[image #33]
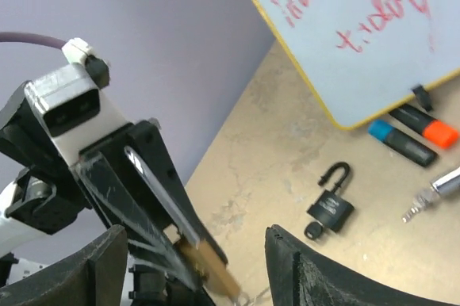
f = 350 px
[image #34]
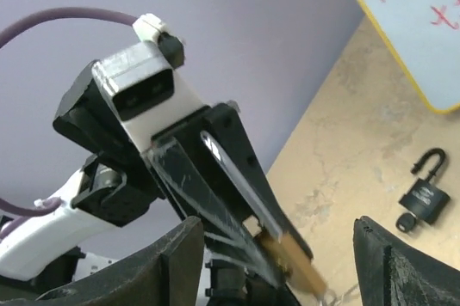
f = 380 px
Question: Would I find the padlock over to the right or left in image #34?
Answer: right

